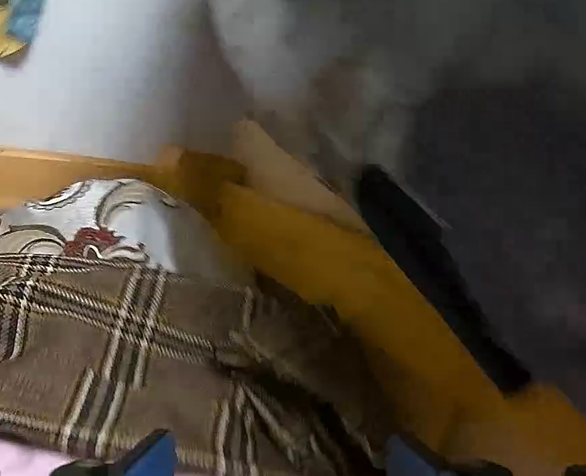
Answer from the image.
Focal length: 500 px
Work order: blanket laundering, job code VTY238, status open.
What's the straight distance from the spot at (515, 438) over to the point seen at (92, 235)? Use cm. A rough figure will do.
about 27 cm
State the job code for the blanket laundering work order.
VTY238
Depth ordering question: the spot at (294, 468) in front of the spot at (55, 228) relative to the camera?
yes
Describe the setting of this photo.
Indoors, apparently on a wooden-framed bed
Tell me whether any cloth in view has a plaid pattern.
Yes, there is a brown cloth with a plaid pattern.
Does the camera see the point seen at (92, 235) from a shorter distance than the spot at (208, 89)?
yes
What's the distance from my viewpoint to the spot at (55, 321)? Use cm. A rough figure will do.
about 21 cm
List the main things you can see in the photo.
A brown plaid cloth, a white patterned fabric item, a wooden frame, a pale wall and a blurry grey and black shape are in view.
